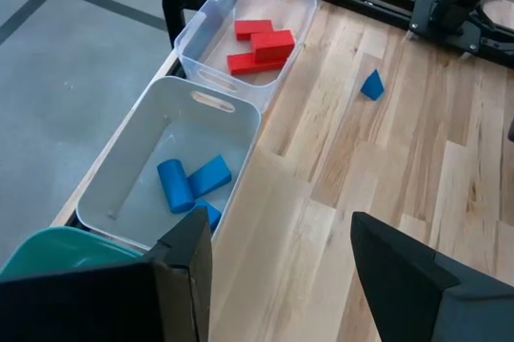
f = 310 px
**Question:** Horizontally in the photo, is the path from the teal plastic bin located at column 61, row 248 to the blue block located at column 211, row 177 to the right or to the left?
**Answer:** Right.

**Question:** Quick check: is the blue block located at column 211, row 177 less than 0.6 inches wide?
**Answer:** Nope.

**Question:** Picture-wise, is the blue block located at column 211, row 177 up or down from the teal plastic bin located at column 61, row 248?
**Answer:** Up.

